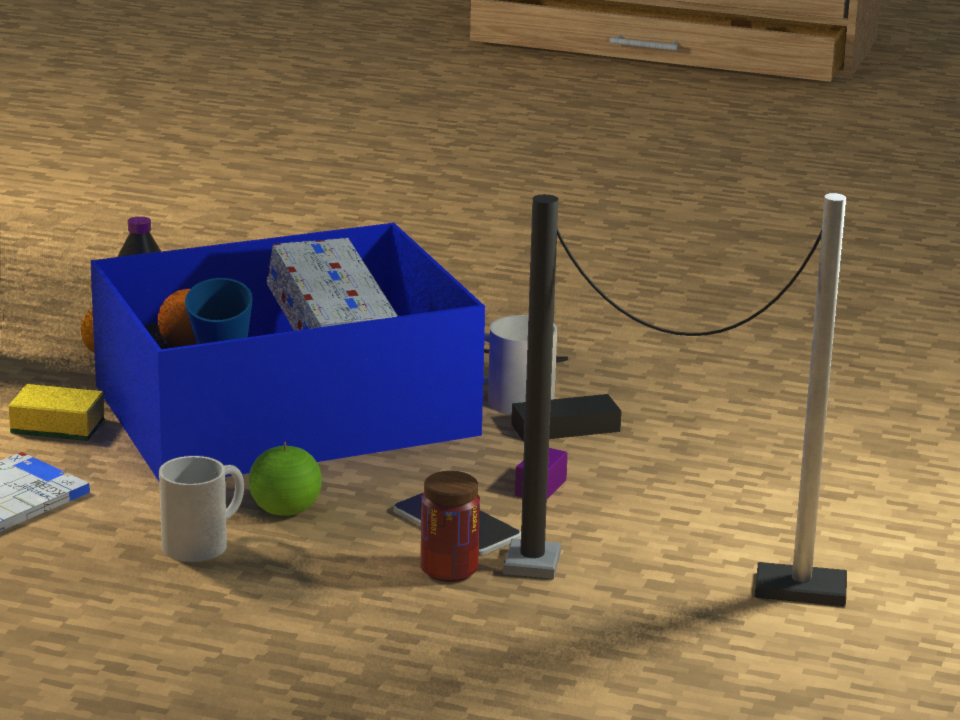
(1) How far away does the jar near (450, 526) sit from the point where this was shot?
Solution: around 2.54 m
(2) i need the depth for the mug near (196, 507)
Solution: around 2.57 m
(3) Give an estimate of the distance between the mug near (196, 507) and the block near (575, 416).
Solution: around 0.54 m
